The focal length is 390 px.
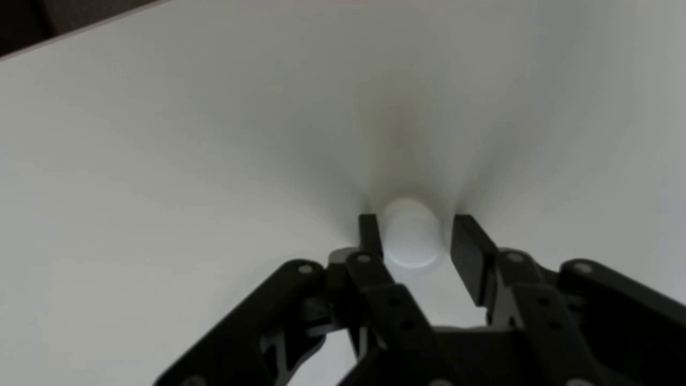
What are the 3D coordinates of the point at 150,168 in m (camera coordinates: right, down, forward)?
(-0.084, -0.011, 0.169)

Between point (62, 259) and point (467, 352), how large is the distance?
181mm

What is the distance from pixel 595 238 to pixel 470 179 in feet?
0.190

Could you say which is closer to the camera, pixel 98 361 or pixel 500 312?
pixel 500 312

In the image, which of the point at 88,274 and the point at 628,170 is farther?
the point at 88,274

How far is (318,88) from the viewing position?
15.8 cm

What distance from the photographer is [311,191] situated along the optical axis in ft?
0.545

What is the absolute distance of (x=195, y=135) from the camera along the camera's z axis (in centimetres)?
16.5

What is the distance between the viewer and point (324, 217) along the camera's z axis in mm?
168

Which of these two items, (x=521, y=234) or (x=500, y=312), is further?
(x=521, y=234)

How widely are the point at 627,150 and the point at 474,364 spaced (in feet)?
0.403

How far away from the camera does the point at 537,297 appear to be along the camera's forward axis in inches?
3.88

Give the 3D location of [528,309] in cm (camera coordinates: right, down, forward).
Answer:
(4.4, 2.7, 9.4)

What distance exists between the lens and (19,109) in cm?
16.7

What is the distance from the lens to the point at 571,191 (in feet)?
0.526

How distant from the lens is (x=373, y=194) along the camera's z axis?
0.165 m

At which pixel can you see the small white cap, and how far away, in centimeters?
(412, 242), 16.5 centimeters

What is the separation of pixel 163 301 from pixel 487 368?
148 mm
